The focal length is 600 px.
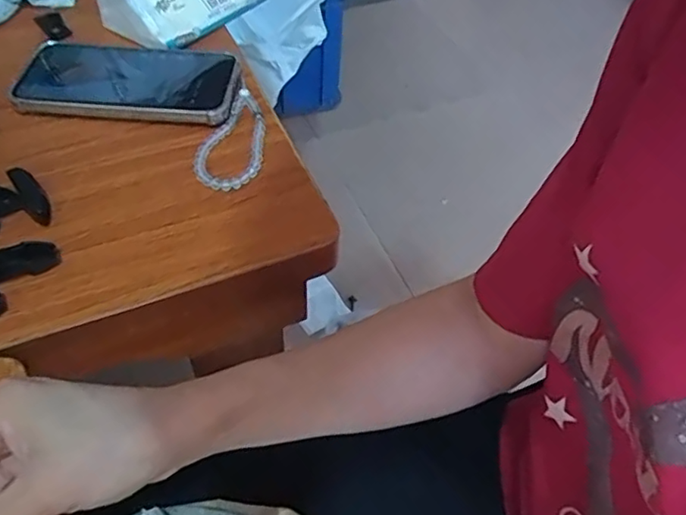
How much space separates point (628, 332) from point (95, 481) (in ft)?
0.73

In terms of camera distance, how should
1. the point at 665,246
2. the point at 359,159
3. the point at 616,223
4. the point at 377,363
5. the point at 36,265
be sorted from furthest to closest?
the point at 359,159
the point at 36,265
the point at 377,363
the point at 616,223
the point at 665,246

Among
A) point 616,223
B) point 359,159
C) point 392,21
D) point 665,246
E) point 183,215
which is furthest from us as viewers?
point 392,21

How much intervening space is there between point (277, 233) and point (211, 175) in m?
0.07

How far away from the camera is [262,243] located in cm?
38.7

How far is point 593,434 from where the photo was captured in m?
0.32

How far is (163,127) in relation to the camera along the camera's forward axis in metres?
0.45

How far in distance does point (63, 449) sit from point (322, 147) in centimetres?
112.9

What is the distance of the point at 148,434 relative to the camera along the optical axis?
10.08 inches

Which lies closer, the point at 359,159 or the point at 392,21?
the point at 359,159

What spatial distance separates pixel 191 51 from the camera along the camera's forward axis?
1.646 feet

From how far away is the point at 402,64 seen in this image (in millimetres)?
1498

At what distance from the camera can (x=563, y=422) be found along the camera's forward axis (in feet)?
1.11

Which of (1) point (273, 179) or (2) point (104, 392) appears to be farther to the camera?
(1) point (273, 179)

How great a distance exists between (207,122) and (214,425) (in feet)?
0.84

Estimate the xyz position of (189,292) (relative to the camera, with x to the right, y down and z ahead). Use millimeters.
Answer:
(-95, 21, 367)

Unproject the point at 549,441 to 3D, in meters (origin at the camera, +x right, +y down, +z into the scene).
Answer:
(0.118, 0.105, 0.346)

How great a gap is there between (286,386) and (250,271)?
0.331 ft

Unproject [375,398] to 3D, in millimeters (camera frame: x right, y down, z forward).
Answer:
(17, 76, 324)

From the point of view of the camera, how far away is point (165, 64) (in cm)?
48.5

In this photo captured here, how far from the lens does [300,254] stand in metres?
0.39

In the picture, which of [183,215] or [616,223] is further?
[183,215]

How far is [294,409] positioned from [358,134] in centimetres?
114.0
